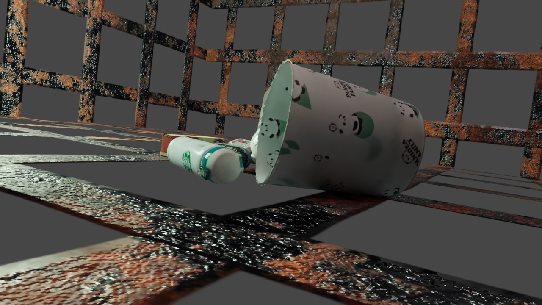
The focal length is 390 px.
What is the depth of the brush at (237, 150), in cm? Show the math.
Edge pixels: (216, 142), (246, 167)
Real span parallel to the image plane ≈ 9.4 cm
Span in the image = √((246 - 216)² + (167 - 142)²) = 39 px
Distance = focal length · real span / span in the image = 390 · 9.4 / 39 = 94.0 cm
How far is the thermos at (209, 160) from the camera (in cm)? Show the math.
Edge pixels: (168, 145), (240, 173)
Real span parallel to the image plane ≈ 14.2 cm
Span in the image = √((240 - 168)² + (173 - 145)²) = 77 px
Distance = focal length · real span / span in the image = 390 · 14.2 / 77 = 71.9 cm
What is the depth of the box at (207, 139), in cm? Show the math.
Edge pixels: (161, 138), (224, 142)
Real span parallel to the image plane ≈ 17.1 cm
Span in the image = √((224 - 161)² + (142 - 138)²) = 63 px
Distance = focal length · real span / span in the image = 390 · 17.1 / 63 = 105.9 cm
